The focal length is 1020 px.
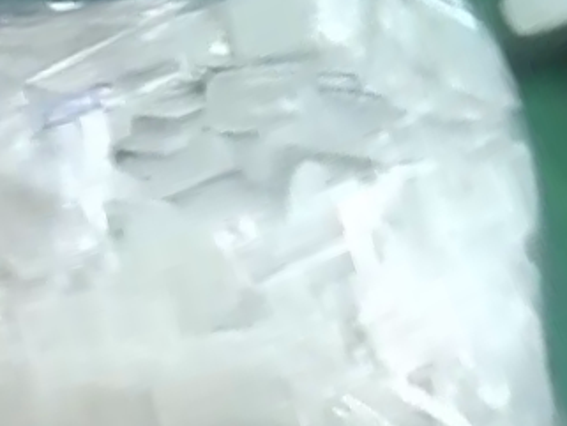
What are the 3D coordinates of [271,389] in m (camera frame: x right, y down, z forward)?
(-0.005, 0.063, 0.370)

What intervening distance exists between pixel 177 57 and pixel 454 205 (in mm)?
180

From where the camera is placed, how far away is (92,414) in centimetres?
37.3

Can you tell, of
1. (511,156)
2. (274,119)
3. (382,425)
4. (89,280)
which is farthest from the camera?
(274,119)

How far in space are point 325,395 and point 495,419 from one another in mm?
60

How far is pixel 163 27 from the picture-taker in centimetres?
52.9

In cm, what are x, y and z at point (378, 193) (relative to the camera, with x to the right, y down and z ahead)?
(4.0, -0.8, 43.2)

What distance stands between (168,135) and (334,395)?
19.5 cm

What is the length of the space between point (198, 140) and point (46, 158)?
0.313 feet

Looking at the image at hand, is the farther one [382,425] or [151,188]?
[151,188]

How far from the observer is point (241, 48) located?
535 mm

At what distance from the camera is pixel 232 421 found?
367 mm

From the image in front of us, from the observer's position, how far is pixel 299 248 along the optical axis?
415mm

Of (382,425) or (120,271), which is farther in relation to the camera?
(120,271)

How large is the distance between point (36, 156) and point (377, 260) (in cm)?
15.7

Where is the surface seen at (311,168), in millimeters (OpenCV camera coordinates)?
(13, -20, 461)

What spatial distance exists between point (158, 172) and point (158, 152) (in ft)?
0.055

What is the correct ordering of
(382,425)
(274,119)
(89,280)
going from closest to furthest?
(382,425) < (89,280) < (274,119)

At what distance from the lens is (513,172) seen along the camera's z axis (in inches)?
18.19

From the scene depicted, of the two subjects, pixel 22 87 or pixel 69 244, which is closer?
pixel 69 244

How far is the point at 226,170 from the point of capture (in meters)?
0.501

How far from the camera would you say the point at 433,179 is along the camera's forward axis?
0.440 m

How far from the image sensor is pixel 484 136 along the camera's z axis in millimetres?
469
